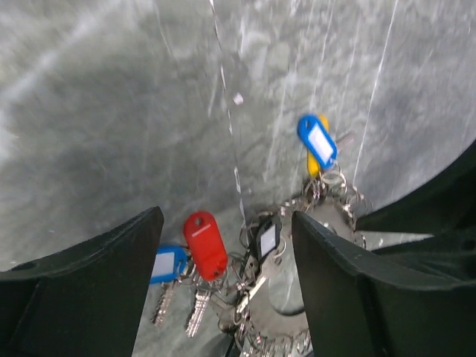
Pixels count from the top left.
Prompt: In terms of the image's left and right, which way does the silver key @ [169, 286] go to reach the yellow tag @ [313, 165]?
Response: Right.

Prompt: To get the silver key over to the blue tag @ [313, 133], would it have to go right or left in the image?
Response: Right.

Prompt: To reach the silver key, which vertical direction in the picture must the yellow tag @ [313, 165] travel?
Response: Down.

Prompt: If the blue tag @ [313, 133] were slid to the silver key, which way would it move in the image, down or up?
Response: Down.

